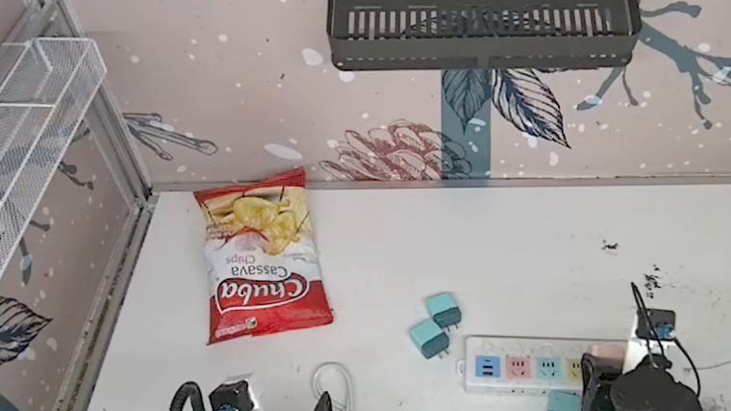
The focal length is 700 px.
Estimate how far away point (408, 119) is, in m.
1.188
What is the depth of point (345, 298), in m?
1.072
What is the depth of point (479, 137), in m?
1.215
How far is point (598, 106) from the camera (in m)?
1.171
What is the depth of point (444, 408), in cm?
96.8
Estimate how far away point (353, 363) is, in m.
1.001
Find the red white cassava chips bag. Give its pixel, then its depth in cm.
(264, 275), 106.1 cm
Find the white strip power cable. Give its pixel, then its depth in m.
(699, 308), 1.068 m
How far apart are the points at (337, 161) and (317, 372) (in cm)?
41.9
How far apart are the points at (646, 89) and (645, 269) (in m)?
0.293
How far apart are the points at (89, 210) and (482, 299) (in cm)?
65.3
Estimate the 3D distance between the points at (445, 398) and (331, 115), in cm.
51.2
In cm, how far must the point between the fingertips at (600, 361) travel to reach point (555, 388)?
14.6
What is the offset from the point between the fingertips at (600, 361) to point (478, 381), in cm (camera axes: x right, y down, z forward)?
-13.5, 5.1, 13.8
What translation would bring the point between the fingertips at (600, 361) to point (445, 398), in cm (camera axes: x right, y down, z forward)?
-18.0, 7.9, 16.4
